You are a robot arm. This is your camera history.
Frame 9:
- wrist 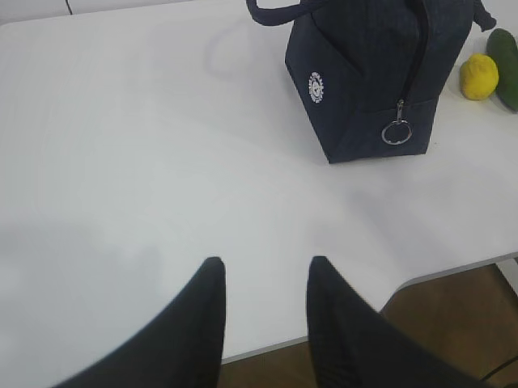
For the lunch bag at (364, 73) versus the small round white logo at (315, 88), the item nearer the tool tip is the lunch bag.
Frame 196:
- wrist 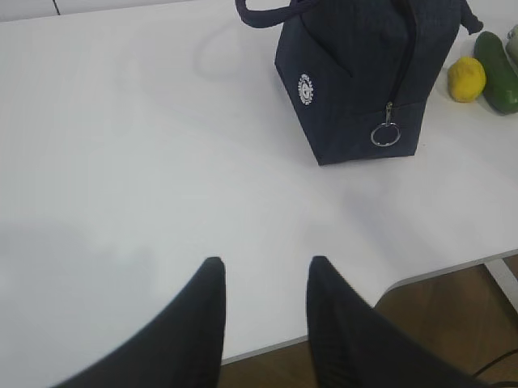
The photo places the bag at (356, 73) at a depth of 34.5 centimetres.
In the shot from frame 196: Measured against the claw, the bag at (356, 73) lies right.
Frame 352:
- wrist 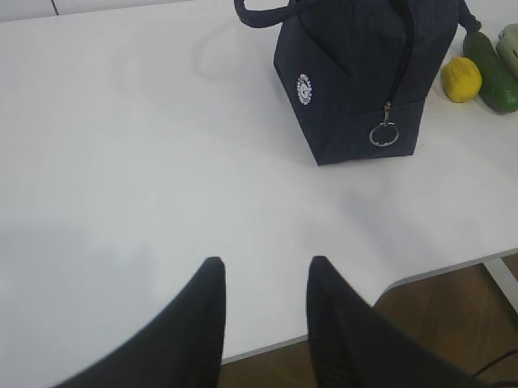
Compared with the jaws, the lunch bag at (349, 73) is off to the right.
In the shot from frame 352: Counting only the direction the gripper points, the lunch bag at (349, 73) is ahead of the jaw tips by 26.0 centimetres.
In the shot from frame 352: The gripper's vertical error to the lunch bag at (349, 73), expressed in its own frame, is 3.9 centimetres up.
